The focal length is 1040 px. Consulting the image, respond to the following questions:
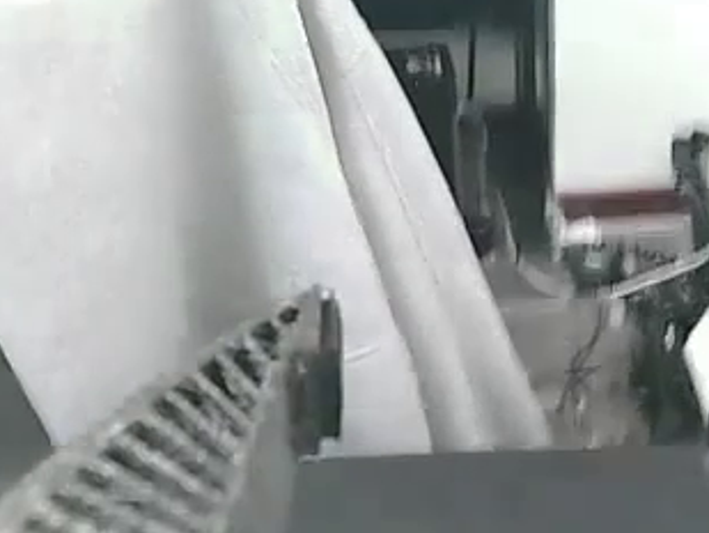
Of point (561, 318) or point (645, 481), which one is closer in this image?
point (645, 481)

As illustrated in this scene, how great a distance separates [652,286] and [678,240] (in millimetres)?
180

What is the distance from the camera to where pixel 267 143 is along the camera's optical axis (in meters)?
0.751

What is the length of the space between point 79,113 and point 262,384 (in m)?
0.600

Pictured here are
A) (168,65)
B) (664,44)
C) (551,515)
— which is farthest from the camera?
(664,44)

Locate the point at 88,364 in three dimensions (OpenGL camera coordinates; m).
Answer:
(-0.186, -0.067, -0.752)

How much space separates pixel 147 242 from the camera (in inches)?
28.43

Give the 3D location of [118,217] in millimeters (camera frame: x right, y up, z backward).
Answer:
(-159, 34, -708)

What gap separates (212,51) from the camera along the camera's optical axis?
706 millimetres

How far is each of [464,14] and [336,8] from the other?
1175 millimetres

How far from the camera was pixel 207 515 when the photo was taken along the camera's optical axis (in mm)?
93

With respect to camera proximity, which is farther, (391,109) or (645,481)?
(391,109)

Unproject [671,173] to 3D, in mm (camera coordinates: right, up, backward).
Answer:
(570, 166, -1840)

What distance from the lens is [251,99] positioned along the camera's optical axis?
2.412 ft

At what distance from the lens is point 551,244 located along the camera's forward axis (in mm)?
1920

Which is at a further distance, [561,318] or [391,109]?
[561,318]

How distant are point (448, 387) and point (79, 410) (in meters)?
0.271

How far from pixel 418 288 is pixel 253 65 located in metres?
0.207

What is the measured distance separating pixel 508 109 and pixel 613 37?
28.4 centimetres

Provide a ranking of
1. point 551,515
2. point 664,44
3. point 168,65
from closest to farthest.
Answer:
point 551,515, point 168,65, point 664,44

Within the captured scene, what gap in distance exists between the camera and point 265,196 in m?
0.776

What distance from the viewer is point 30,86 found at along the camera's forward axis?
0.660 m

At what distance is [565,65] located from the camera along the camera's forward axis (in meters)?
1.783
